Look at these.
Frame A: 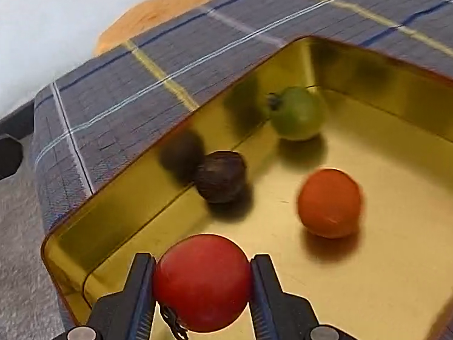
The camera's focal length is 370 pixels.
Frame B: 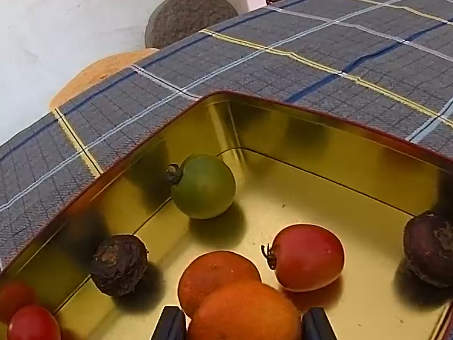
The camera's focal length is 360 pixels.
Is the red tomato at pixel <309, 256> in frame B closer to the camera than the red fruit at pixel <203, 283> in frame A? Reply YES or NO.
NO
